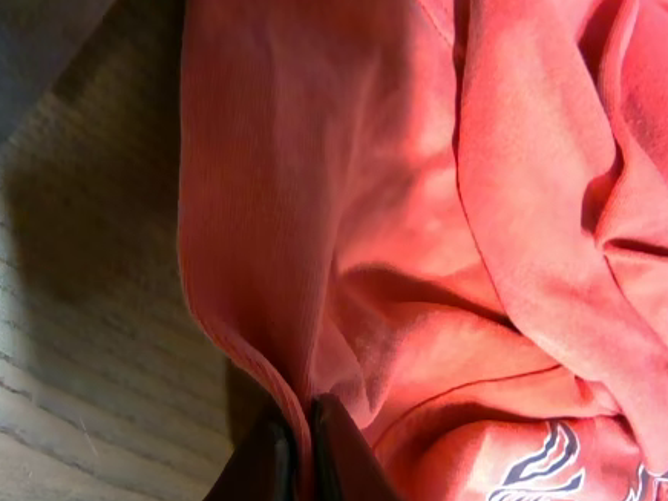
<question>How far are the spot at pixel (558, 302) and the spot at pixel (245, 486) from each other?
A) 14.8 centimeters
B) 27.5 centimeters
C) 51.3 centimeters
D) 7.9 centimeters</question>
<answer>A</answer>
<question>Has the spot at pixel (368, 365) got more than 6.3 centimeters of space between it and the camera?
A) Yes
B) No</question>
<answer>A</answer>
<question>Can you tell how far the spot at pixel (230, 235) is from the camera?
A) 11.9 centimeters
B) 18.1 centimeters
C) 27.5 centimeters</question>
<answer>A</answer>
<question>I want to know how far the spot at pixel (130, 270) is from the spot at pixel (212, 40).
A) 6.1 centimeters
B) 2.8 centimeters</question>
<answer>A</answer>
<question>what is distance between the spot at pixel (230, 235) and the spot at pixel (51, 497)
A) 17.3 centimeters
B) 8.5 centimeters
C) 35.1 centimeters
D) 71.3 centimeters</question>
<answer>B</answer>
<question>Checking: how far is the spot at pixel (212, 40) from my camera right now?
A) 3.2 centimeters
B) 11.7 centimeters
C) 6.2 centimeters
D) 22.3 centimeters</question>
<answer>B</answer>
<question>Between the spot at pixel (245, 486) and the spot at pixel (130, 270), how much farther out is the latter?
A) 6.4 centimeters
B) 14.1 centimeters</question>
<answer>A</answer>
